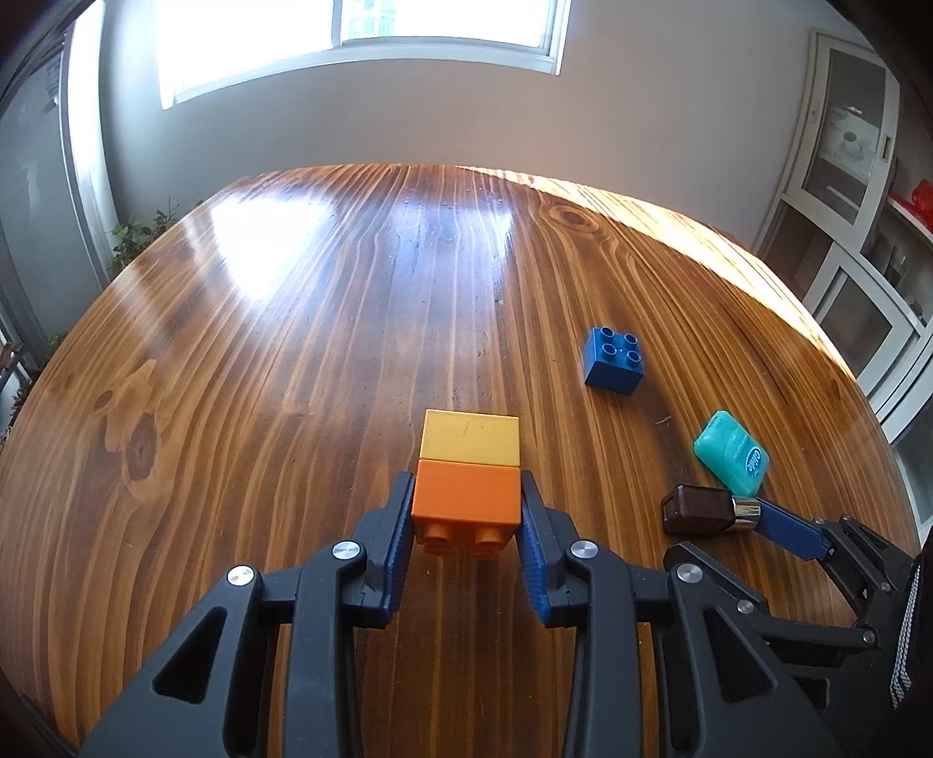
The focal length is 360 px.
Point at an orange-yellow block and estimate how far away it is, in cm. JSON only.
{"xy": [467, 506], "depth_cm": 9.7}
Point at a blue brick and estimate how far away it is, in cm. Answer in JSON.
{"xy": [613, 364], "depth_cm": 18.5}
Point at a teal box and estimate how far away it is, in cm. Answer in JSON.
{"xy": [723, 446], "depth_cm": 15.9}
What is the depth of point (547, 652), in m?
0.107
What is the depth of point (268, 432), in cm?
16.0
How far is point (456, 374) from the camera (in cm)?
19.6
